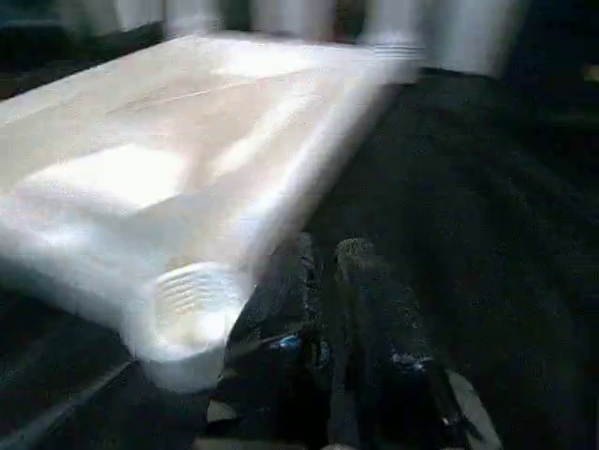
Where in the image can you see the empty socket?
(193,314)

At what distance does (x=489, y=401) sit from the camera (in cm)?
18.5
